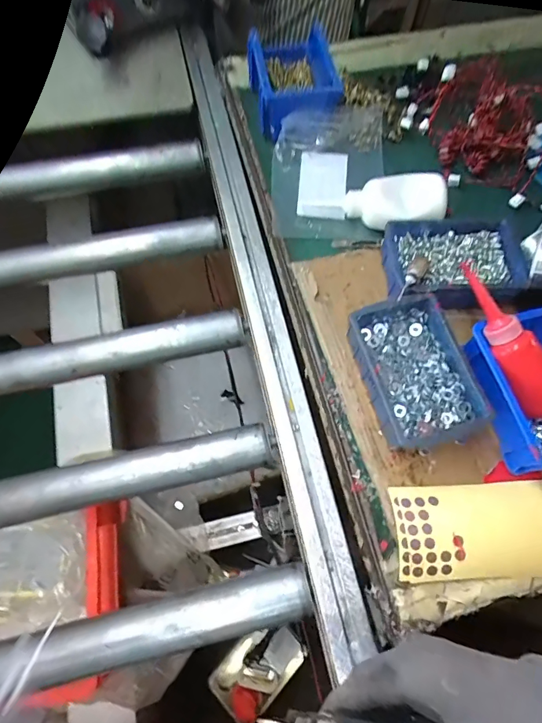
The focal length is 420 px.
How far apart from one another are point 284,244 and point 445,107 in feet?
1.450

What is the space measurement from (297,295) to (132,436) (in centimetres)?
74.0

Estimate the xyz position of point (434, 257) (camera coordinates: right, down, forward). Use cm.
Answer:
(18.3, -11.6, 46.9)

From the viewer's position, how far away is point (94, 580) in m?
0.499

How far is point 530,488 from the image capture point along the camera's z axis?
0.404 m

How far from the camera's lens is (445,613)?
0.369 meters

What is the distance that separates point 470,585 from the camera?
375 millimetres

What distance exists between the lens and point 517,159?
58.1cm

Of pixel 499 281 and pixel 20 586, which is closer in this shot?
pixel 499 281

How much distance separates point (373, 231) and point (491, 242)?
0.134m

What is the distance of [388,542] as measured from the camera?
388mm

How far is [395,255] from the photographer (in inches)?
17.83

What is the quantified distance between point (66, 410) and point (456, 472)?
22.64 inches

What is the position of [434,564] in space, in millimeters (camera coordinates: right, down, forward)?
(145, 180, 373)

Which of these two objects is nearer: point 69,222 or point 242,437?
point 242,437

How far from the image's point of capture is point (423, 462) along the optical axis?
416 mm

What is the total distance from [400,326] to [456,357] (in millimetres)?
64

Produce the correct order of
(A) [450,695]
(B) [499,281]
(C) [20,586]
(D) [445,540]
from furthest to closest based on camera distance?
(C) [20,586]
(B) [499,281]
(D) [445,540]
(A) [450,695]

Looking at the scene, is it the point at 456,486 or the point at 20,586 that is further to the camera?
the point at 20,586

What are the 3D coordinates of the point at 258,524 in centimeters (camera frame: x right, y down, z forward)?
(-2.0, 25.7, 66.3)

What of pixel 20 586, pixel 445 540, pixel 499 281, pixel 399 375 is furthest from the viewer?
pixel 20 586

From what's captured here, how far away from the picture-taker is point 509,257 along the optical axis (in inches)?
18.72

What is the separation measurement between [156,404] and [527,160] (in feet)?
3.028
